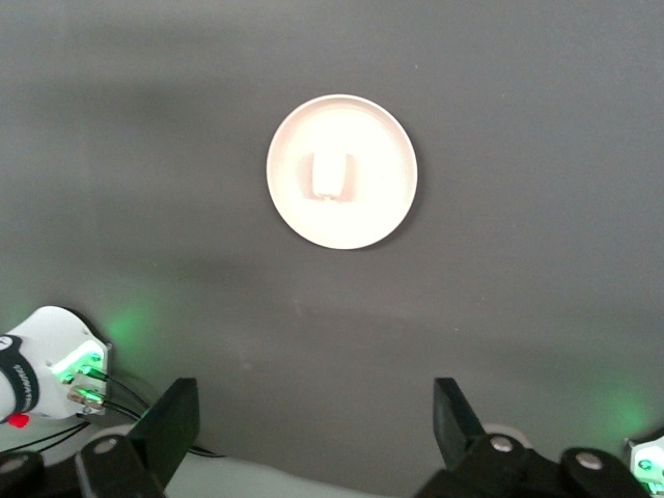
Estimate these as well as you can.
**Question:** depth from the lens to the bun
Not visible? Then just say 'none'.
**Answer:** none

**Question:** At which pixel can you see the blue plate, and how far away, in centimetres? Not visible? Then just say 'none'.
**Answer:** none

